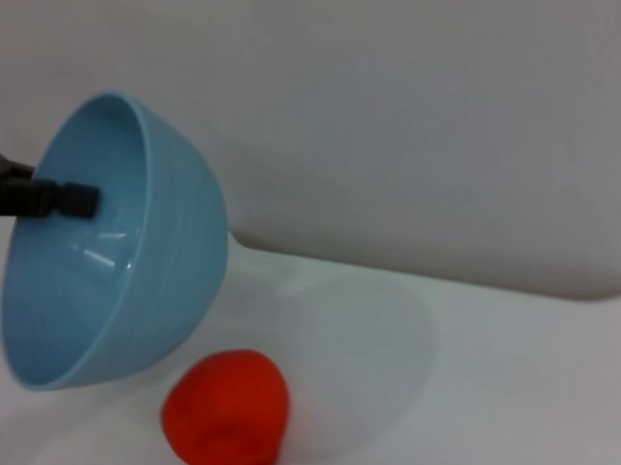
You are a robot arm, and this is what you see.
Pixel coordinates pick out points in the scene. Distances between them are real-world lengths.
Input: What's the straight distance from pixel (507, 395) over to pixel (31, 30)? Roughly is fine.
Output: The 3D distance between pixel (507, 395) and pixel (31, 30) comes to 0.49 m.
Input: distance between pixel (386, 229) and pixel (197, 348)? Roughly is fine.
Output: Taking depth into account, pixel (386, 229) and pixel (197, 348) are 0.19 m apart.
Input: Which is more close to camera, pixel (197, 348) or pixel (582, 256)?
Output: Comparing pixel (197, 348) and pixel (582, 256), the smaller distance from the camera belongs to pixel (582, 256).
